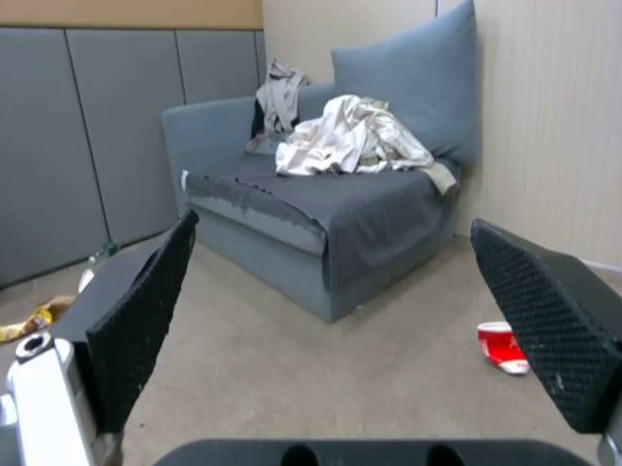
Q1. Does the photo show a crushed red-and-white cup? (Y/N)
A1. Y

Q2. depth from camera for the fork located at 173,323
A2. This image doesn't seem to have a fork in it.

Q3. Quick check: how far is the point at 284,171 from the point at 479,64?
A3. 78.3 cm

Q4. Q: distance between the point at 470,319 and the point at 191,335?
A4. 82.5 cm

